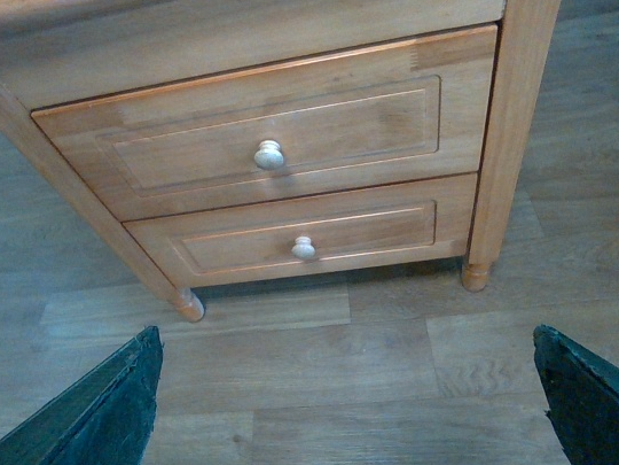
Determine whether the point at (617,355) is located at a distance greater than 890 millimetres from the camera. nope
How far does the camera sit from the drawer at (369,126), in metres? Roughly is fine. Around 0.37 metres.
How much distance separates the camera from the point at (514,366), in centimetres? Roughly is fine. 62 centimetres.
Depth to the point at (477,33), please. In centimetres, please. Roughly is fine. That's 32 centimetres.
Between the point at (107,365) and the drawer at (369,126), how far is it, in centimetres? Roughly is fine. I get 32 centimetres.
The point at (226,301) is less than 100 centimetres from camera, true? yep
